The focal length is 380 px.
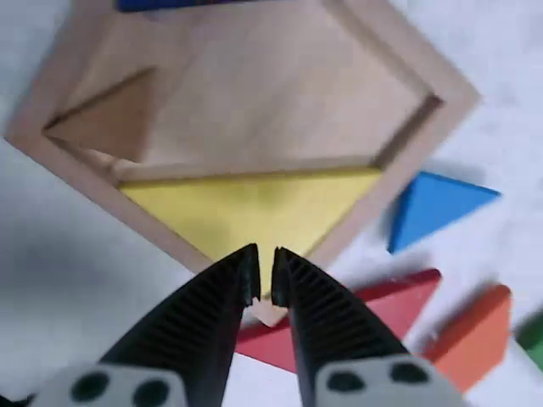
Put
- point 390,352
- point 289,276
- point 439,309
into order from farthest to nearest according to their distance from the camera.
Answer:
point 439,309, point 289,276, point 390,352

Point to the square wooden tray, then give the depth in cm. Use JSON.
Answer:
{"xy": [440, 84], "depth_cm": 13.5}

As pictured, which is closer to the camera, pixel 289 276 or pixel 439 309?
pixel 289 276

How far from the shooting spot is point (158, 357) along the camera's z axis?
82mm

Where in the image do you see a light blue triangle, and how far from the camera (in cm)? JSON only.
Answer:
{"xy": [433, 209], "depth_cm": 14.8}

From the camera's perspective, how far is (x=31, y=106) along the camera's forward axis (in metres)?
0.135

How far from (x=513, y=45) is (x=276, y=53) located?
0.281ft

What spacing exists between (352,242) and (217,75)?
0.084 m

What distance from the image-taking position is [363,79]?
0.453 ft

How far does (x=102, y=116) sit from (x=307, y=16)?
0.263ft

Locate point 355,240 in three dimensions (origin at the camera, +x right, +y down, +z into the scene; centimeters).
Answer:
(3.1, 1.5, 16.0)

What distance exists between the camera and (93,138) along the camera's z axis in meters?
0.139

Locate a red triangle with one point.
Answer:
(374,309)

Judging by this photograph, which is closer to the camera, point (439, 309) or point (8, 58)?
point (8, 58)

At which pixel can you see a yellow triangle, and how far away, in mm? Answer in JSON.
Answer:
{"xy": [255, 209], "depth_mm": 149}

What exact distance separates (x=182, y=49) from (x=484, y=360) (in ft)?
0.613

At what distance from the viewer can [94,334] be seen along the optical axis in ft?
0.554

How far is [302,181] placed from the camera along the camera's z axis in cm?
14.6

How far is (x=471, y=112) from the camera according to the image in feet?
0.468

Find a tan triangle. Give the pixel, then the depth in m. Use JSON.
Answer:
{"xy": [110, 123], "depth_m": 0.138}

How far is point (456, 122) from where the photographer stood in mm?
142

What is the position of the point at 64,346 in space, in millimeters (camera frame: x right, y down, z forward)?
(-96, 63, 170)
